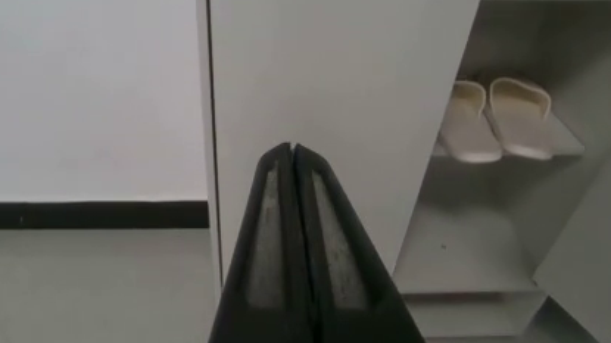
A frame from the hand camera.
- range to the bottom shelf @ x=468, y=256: 78.4 cm
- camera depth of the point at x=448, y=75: 47.9 cm
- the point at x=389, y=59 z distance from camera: 45.6 cm
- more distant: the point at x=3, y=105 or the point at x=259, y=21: The point at x=3, y=105
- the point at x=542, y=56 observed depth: 75.6 cm
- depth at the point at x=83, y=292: 81.1 cm
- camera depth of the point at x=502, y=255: 79.4 cm
